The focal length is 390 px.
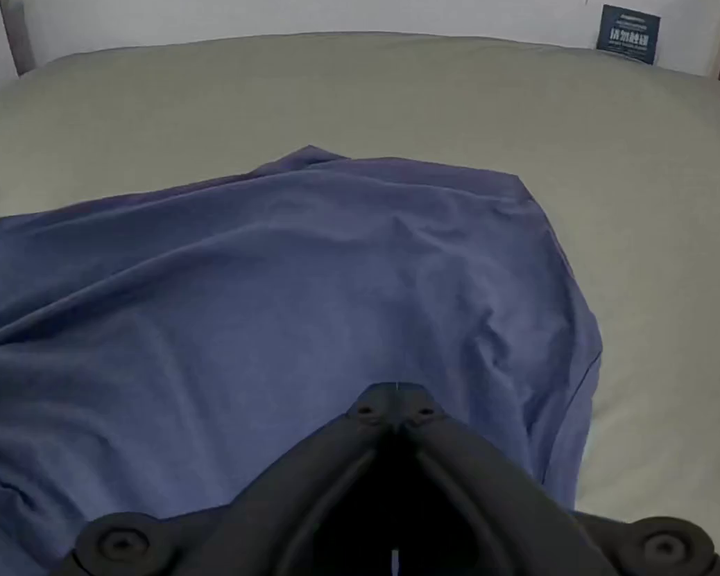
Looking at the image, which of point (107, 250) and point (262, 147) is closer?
point (107, 250)

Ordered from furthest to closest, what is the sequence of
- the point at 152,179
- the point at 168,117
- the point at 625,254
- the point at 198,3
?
1. the point at 198,3
2. the point at 168,117
3. the point at 152,179
4. the point at 625,254

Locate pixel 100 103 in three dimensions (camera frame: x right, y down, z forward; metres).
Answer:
(-0.468, -0.295, 0.549)

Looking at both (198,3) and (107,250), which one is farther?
(198,3)

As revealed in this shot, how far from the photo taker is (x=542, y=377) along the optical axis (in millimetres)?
208

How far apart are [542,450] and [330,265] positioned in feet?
0.557

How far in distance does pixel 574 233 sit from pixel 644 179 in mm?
143

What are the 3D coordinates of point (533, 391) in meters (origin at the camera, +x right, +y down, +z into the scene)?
(0.095, 0.062, 0.205)

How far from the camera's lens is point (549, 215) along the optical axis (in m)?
0.297

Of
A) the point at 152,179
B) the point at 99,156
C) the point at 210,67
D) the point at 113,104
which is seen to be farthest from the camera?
the point at 210,67

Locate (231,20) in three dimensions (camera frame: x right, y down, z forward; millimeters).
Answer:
(-355, -668, 824)

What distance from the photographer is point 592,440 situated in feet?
0.597

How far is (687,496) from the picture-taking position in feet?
0.487

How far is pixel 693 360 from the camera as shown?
19.7 centimetres

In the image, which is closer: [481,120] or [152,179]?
[152,179]

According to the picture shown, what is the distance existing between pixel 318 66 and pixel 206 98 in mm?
203

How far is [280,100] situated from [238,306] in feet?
1.164

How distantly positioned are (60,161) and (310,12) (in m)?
0.692

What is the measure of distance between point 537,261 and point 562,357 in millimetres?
76

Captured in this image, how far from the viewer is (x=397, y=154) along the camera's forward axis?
0.368m

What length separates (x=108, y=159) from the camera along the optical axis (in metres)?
0.402

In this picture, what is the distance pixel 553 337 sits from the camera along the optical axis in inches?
8.75

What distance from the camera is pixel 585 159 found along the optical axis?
0.353m
